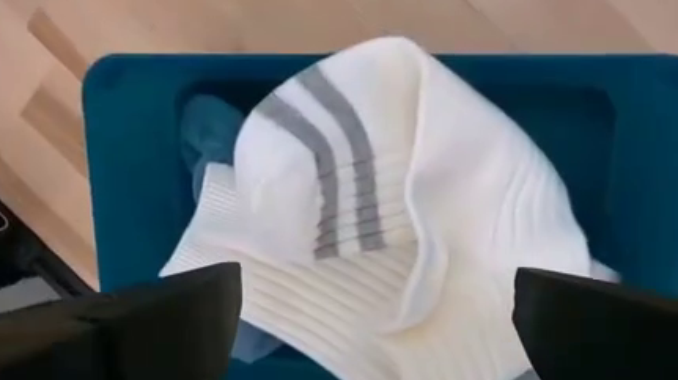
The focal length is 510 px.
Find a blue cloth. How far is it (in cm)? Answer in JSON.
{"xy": [211, 118], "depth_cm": 25.9}
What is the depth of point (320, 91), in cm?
19.7
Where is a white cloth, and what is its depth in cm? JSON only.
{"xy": [389, 306], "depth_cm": 21.2}
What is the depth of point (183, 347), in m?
0.080
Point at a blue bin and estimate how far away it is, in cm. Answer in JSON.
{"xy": [614, 112], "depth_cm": 25.1}
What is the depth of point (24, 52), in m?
0.302
